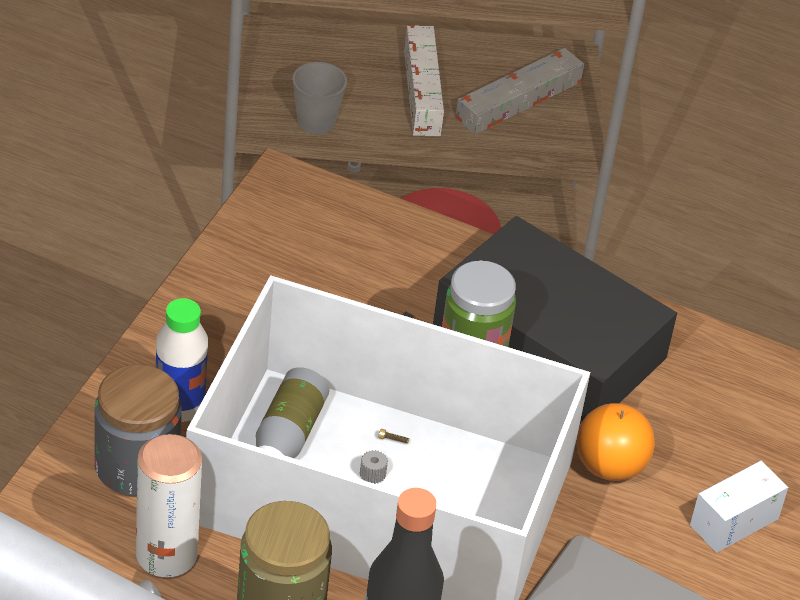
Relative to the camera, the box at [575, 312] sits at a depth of 2.3 meters.
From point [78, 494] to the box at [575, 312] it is 0.5 meters.
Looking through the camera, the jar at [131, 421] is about 2.1 meters away.
